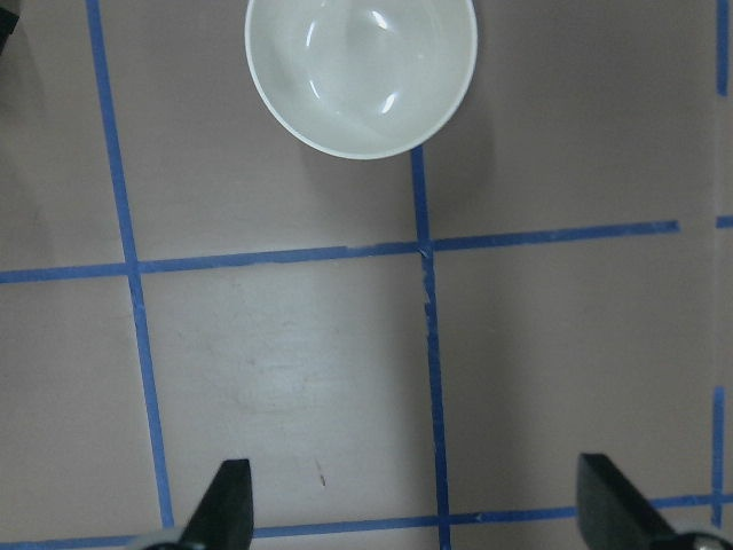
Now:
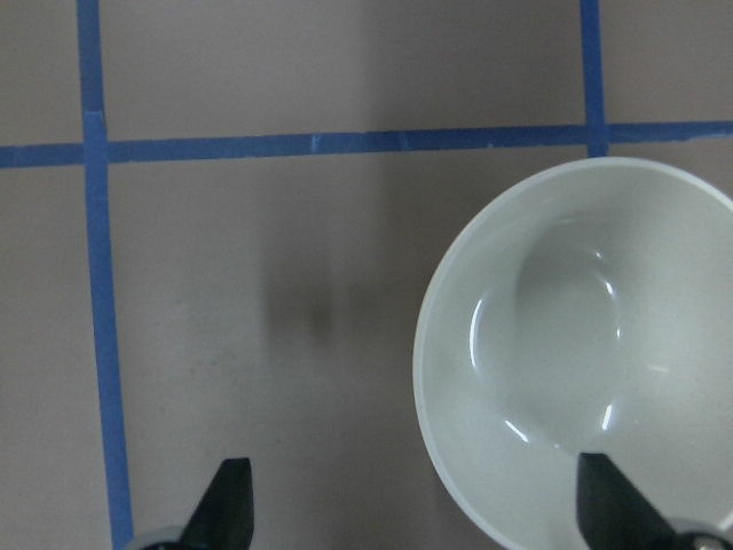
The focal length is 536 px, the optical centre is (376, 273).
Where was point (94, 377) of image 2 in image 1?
[89, 49]
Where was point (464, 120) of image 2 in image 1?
out of view
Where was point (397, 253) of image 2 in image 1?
out of view
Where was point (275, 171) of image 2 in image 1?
out of view
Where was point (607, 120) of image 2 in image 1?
out of view
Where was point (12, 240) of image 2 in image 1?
out of view
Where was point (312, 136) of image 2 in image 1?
out of view
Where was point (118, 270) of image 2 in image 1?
out of view
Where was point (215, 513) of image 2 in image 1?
on the gripper
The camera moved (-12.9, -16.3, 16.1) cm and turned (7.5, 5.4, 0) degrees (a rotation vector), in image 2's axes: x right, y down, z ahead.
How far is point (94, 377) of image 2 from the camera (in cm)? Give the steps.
Match in image 1: (89, 49)
Lens distortion: small
Corrected for the turn = (89, 49) rotated by (-7.5, -5.4, 0) degrees = (36, 118)
Parallax in y = 118 - 377 = -259 px
Pixels from centre = 118 - 273 = -155 px
Depth = (focal length * move down - pixels from centre * move ahead) / parallax = (536 * (-16.3) - (-155) * 16.1) / (-259) = (-8736.8 - (-2495.5)) / (-259) = -6241.3 / (-259) = 24.1 cm
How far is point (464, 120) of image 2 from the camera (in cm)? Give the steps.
Match in image 1: out of view, so can't triangulate
Depth ~ 24.9 cm
